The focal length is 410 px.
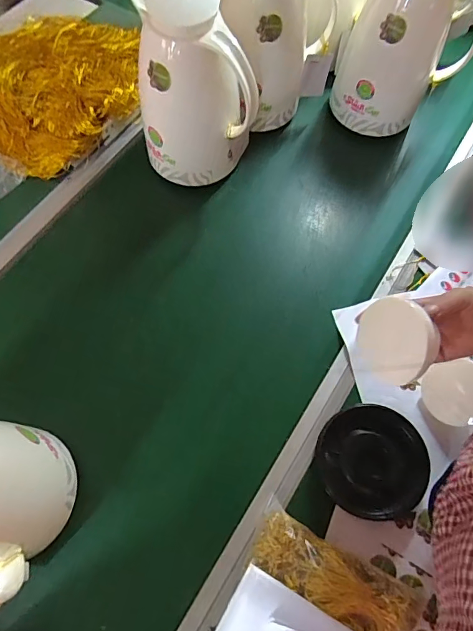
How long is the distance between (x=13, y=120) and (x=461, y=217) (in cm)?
79.4

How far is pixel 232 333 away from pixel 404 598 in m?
0.403

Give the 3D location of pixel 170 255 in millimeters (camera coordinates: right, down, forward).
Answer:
(-109, -99, 678)

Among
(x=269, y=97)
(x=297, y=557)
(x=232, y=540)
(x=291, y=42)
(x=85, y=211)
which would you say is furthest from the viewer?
(x=269, y=97)

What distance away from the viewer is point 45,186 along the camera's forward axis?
722 mm

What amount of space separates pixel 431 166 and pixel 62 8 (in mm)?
824

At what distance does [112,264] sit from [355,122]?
51.2 cm

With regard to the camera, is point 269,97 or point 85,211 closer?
point 85,211

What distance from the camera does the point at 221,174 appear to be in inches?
27.84

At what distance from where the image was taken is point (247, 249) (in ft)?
2.282

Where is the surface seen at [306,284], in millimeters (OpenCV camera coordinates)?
(115, -50, 665)

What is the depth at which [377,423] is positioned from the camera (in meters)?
0.553

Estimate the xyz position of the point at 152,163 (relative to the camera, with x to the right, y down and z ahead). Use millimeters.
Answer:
(-145, -262, 714)

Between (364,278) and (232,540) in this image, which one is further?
(364,278)

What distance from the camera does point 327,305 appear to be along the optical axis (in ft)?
2.117

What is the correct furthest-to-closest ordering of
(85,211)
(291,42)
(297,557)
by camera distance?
(291,42) → (85,211) → (297,557)

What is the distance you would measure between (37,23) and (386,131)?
70.0 cm

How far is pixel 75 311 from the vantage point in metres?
0.619

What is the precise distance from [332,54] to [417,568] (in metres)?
0.780

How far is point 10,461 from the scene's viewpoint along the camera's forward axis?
42.6cm

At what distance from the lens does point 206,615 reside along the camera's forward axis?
1.559 ft

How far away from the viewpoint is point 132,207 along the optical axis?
2.227ft

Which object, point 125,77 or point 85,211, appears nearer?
point 85,211
